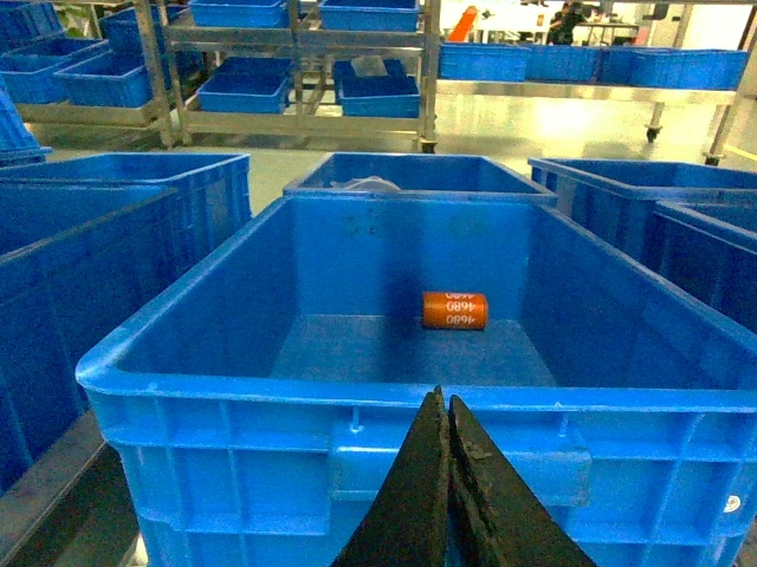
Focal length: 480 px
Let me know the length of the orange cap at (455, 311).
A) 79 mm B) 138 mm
A)
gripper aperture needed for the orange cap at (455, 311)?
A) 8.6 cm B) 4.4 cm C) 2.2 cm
B)
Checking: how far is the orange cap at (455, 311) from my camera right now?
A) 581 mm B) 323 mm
A)
